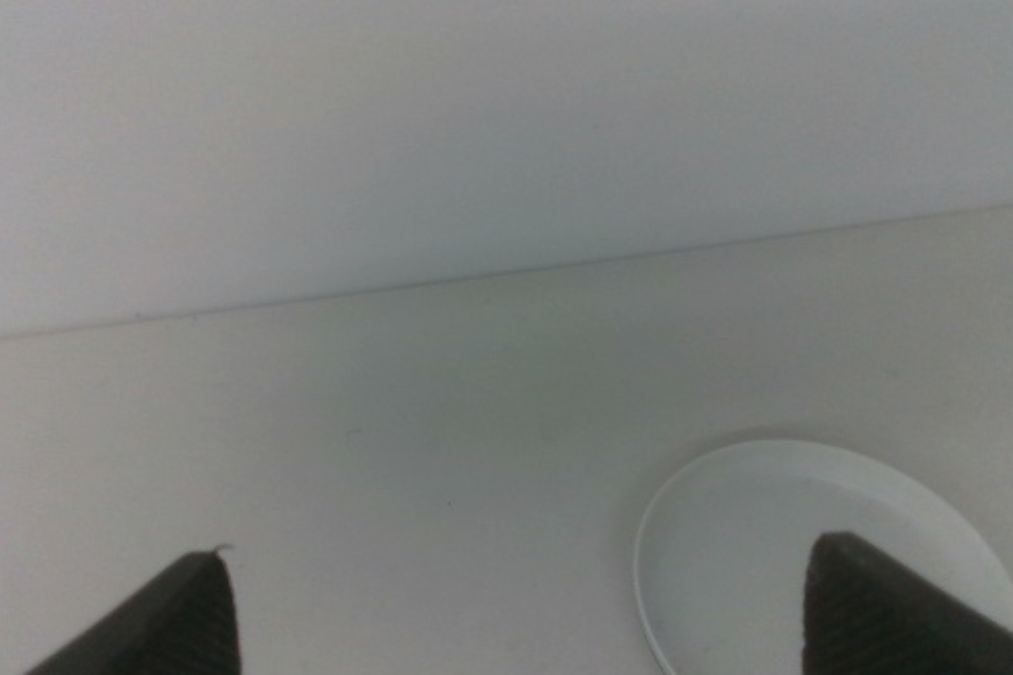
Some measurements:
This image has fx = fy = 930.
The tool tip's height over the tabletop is twelve inches.
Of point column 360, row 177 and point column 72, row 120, point column 72, row 120 is higher.
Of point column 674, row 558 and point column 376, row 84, point column 674, row 558 is lower.
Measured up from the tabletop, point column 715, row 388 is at zero inches.
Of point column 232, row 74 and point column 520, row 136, point column 520, row 136 is lower.
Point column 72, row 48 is seven inches above the tabletop.
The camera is sixteen inches above the tabletop.
